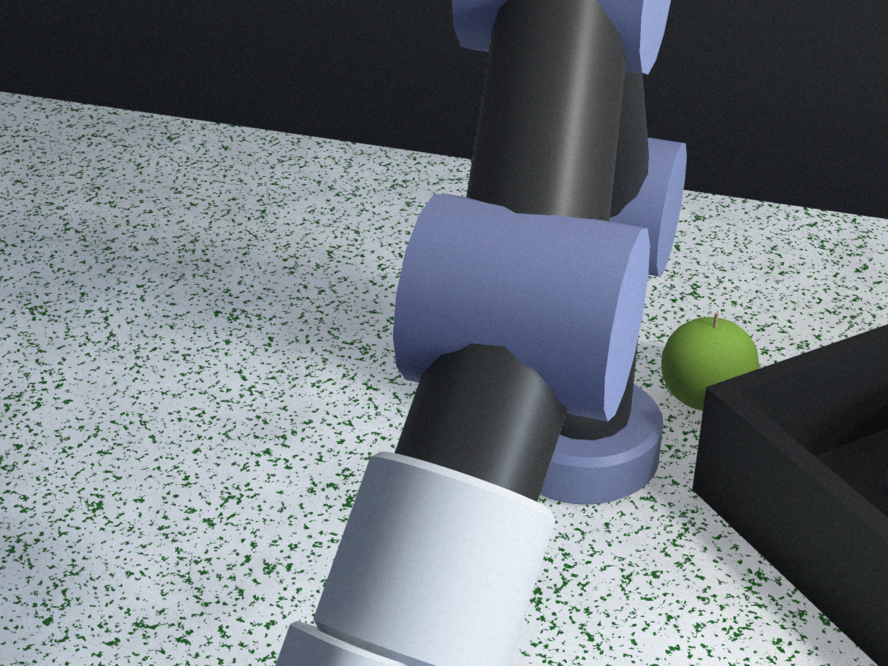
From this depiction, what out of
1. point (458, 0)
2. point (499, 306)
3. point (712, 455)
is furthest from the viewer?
point (712, 455)

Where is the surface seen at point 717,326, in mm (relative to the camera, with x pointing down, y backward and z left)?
(-4, -908, -170)

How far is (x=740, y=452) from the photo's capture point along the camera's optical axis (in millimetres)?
806

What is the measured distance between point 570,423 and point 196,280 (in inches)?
13.37

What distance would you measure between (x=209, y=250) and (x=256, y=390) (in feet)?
0.60

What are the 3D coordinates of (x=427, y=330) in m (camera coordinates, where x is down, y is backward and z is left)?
(-0.001, -0.525, 0.006)

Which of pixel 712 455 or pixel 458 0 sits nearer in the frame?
pixel 458 0

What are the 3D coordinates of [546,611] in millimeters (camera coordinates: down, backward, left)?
(149, -781, -55)

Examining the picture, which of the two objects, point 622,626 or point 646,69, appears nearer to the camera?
point 646,69

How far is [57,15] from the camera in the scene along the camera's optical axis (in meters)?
1.42

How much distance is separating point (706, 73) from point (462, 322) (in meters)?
0.80

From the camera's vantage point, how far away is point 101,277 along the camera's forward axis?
1.05 metres

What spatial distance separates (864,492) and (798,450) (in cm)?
10.7

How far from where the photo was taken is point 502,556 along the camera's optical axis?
0.50 metres

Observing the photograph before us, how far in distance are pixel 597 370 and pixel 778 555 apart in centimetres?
33.6

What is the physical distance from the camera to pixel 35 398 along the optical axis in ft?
3.06

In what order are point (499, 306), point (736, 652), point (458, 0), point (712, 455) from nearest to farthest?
point (499, 306) → point (458, 0) → point (736, 652) → point (712, 455)

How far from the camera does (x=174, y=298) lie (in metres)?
1.03

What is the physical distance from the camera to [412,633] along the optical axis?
492mm

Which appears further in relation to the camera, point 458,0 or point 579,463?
point 579,463

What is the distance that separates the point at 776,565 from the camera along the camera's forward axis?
80.4 cm

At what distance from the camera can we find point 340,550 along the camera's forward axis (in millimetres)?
521

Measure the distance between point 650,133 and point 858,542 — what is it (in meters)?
0.64
